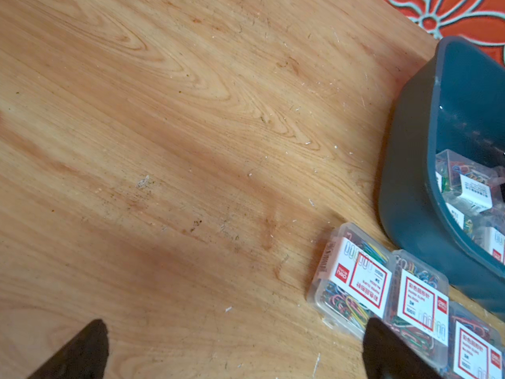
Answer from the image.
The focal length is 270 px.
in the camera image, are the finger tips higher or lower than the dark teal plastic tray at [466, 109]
Lower
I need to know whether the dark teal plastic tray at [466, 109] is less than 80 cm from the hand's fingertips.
Yes
